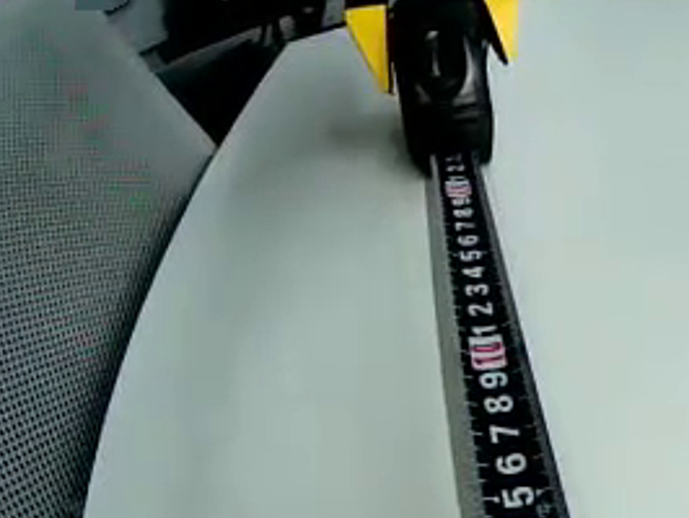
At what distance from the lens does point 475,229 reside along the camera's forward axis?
0.712ft

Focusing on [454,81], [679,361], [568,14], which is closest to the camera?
[679,361]

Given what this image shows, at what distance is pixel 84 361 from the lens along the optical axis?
263mm

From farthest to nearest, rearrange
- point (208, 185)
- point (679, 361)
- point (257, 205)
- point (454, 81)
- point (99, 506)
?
point (208, 185) → point (257, 205) → point (454, 81) → point (99, 506) → point (679, 361)

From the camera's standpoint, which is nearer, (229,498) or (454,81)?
(229,498)

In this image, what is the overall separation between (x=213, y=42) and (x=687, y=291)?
3.818ft

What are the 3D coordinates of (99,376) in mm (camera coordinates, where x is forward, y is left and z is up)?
(267, 133, -52)

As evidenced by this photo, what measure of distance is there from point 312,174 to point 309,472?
0.194 m

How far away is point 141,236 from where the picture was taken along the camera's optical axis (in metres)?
0.336

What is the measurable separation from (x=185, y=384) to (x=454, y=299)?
0.115 meters

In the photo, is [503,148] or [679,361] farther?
[503,148]

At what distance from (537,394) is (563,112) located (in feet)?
0.701

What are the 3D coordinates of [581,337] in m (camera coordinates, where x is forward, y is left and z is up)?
(0.170, -0.079, -0.026)

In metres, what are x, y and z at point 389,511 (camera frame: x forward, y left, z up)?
(0.145, -0.010, -0.071)

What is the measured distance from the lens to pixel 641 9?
0.472 metres

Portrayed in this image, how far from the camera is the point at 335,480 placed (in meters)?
0.160

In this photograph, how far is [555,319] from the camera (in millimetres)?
179

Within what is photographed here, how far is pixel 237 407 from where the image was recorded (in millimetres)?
198

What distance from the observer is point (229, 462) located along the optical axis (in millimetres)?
180

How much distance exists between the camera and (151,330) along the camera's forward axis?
257mm

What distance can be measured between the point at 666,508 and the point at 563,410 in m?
0.045

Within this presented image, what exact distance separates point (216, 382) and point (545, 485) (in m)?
0.136
